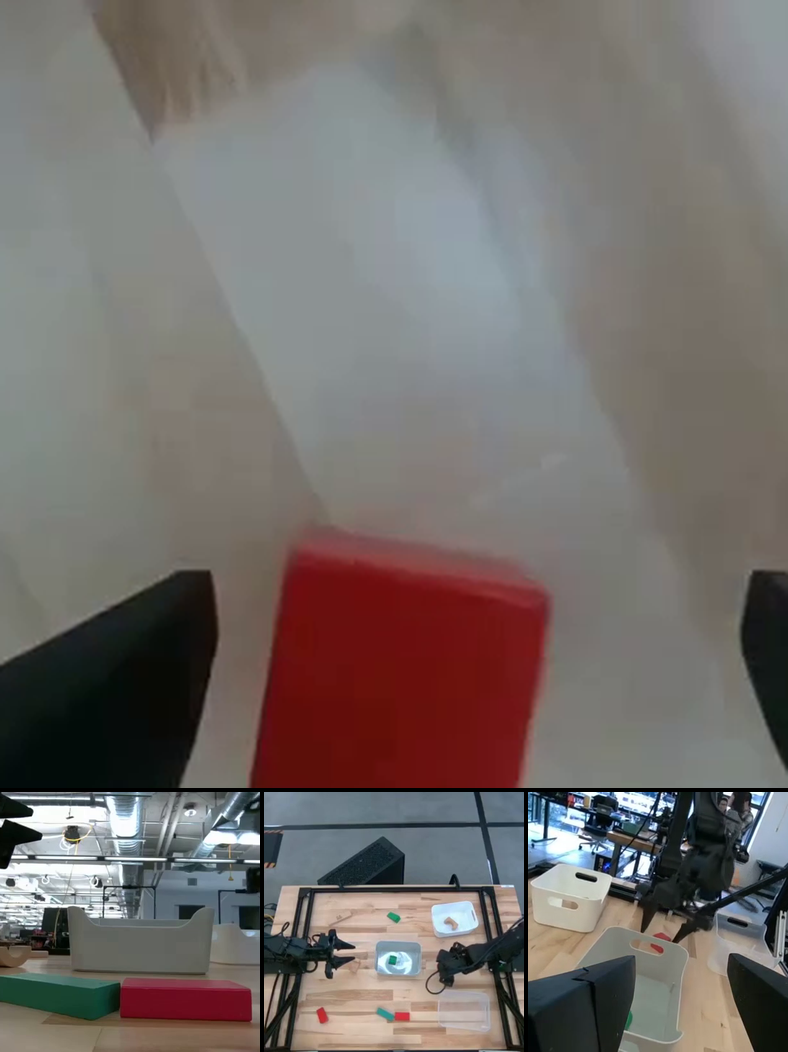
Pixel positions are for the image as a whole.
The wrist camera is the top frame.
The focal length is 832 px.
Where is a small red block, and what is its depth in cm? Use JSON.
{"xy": [401, 681], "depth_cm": 8.9}
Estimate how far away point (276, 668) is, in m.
0.09
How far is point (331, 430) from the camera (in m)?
0.12
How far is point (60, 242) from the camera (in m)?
0.12
